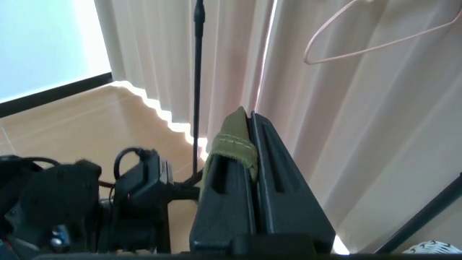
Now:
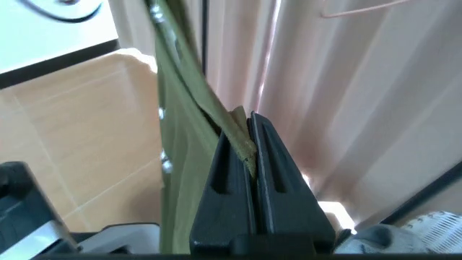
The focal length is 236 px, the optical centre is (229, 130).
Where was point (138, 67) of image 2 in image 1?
[130, 99]
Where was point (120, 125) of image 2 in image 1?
[110, 157]
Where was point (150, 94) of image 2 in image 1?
[142, 125]
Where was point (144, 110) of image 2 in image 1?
[135, 142]
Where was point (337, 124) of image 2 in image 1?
[327, 154]
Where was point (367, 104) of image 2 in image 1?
[354, 134]
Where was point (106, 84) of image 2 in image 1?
[98, 116]
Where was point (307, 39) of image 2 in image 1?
[294, 75]
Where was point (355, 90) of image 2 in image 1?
[342, 122]
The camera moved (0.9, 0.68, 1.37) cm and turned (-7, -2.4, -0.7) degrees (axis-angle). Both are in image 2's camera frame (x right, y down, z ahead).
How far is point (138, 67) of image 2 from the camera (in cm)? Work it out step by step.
In image 1: (130, 99)
Lens distortion: small
Without the rotation = (130, 99) rotated by (7, 2.4, 0.7) degrees = (140, 69)
Disparity in x = 140 - 138 = 2 px, too small to triangulate
Estimated depth: about 151.9 cm
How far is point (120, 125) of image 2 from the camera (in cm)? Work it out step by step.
In image 1: (110, 157)
Lens distortion: small
Without the rotation = (110, 157) rotated by (7, 2.4, 0.7) degrees = (123, 126)
Disparity in x = 123 - 120 = 3 px, too small to triangulate
Estimated depth: about 121.4 cm
